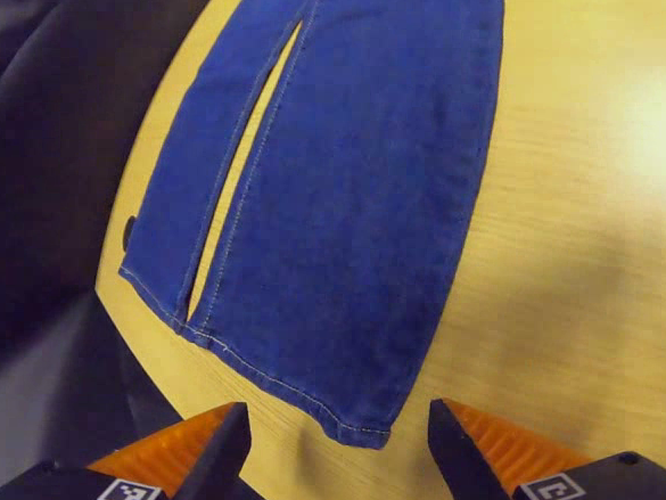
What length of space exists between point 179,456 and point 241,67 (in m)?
0.39

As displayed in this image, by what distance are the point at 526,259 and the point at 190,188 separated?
317 mm

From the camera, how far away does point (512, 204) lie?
15.8 centimetres

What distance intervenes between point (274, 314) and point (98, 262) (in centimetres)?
46.5

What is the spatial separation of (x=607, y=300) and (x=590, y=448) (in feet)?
0.26

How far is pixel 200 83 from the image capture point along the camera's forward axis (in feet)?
1.29

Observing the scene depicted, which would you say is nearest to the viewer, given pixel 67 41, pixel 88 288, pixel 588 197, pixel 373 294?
pixel 588 197

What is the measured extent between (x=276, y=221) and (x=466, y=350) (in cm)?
16.2

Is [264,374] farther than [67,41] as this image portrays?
No

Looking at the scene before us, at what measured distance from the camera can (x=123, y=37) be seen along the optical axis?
1.355ft

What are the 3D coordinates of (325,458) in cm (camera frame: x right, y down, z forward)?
(-0.5, 15.0, 19.7)

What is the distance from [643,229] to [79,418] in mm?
664

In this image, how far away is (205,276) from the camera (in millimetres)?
306

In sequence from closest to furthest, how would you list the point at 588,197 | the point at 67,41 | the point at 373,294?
the point at 588,197 → the point at 373,294 → the point at 67,41

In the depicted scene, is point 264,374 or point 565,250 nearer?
point 565,250

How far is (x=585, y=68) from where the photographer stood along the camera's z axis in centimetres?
13.5

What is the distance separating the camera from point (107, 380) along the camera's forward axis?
18.35 inches

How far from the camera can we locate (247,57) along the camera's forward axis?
33.4 cm

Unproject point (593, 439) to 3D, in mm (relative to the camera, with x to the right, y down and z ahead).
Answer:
(116, 96, 110)

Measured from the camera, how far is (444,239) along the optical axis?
0.18 metres

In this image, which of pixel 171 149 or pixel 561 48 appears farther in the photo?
pixel 171 149

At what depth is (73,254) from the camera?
0.48 m

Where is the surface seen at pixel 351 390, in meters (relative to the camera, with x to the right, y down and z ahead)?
(0.010, 0.091, 0.194)
